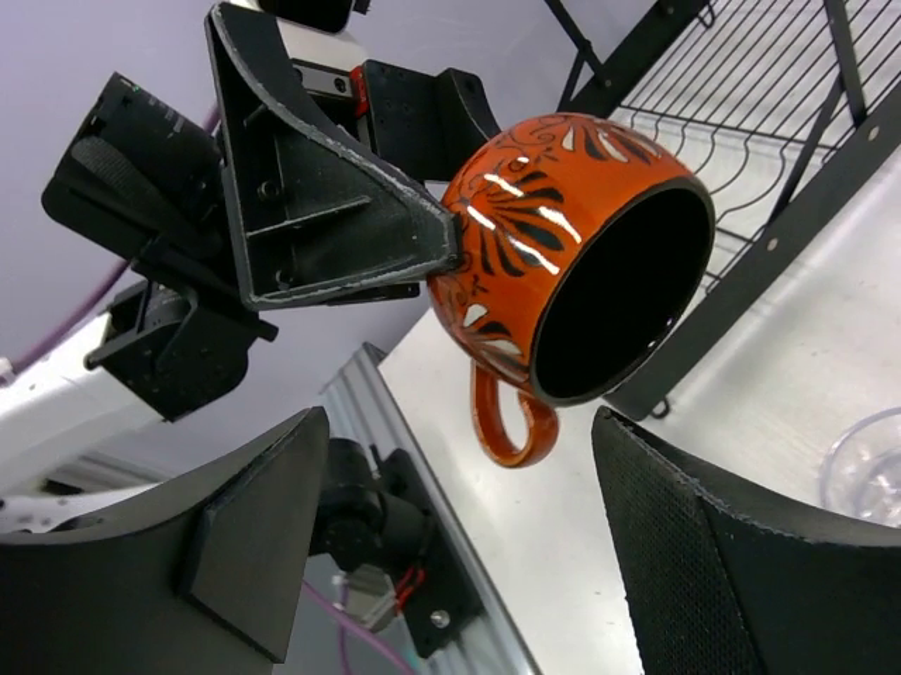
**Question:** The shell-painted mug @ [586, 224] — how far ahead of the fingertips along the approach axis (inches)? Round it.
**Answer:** 1 in

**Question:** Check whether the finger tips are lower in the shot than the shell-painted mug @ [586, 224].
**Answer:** yes

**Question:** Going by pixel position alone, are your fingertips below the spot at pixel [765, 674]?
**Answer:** no

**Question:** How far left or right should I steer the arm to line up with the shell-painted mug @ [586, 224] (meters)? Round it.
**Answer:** right 0.03 m

